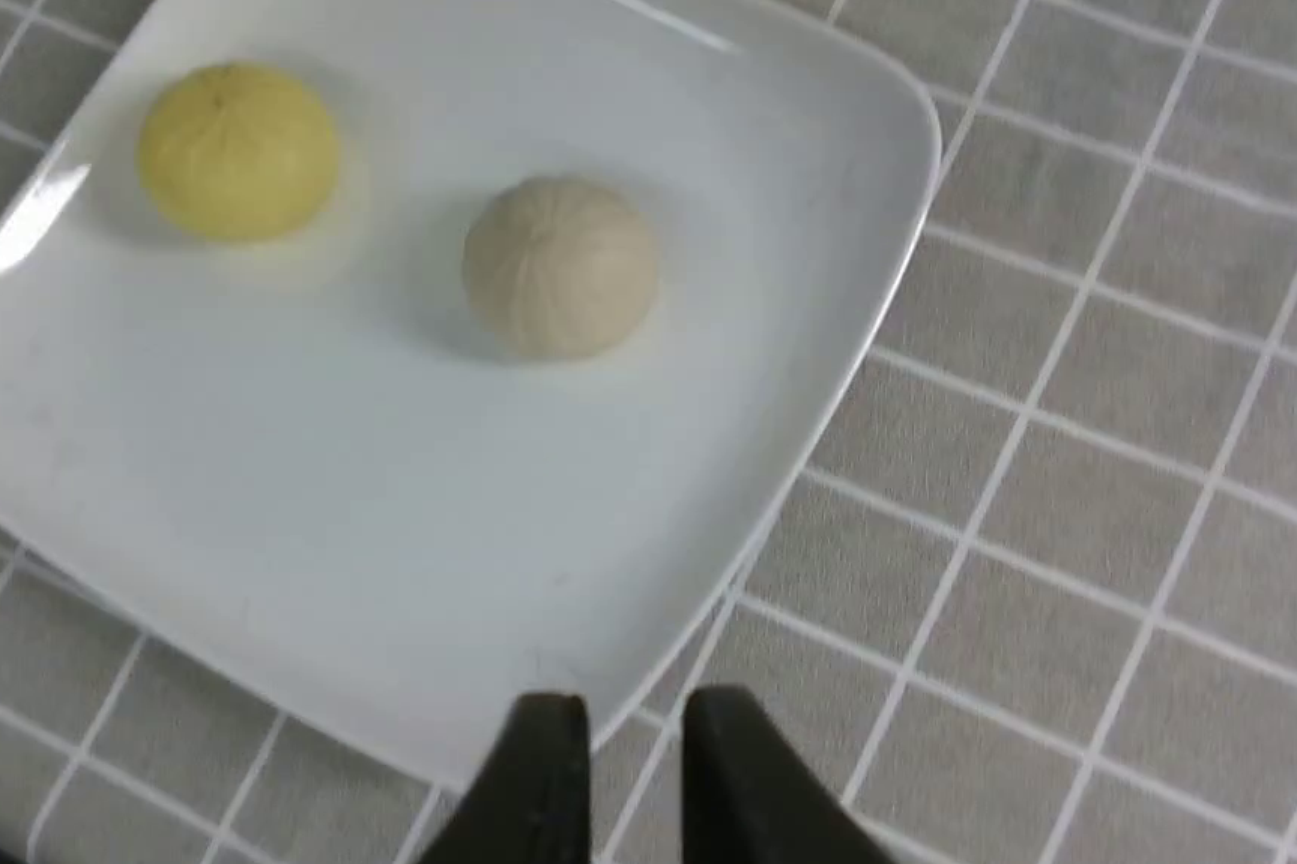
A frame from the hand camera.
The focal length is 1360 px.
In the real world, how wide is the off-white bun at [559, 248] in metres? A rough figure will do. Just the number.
0.05
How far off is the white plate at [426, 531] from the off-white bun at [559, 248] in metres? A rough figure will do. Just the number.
0.09
